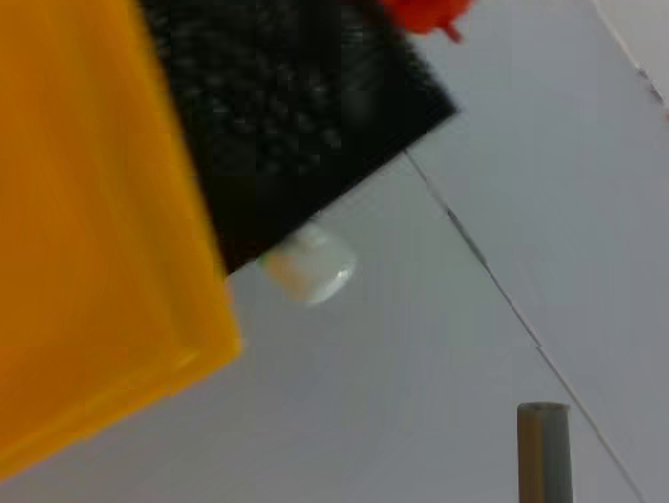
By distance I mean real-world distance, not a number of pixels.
Query: The point at (397, 478) is how far from the point at (295, 464)? Don't use digits.
Result: Seven centimetres
Query: Depth to the point at (397, 478), please. Don't use digits.
Result: Forty-five centimetres
Query: Could you tell me how far apart the point at (107, 486) and the point at (313, 334) really are? Don't use digits.
Result: Fourteen centimetres
Query: The point at (313, 334) — depth? Don't use digits.
Result: Forty-five centimetres
Query: how much further back is the point at (625, 298) compared to the point at (295, 464)
Don't use digits.
Result: Twenty-four centimetres
Query: Tell me the distance from the viewpoint to the point at (603, 248). Don't use digits.
Result: Sixty-six centimetres
Query: Along the viewing direction, how far away is the point at (212, 279)? Don't use digits.
Result: Thirteen centimetres
Query: What's the depth of the point at (107, 486) in this frame? Don't use digits.
Result: Thirty-six centimetres
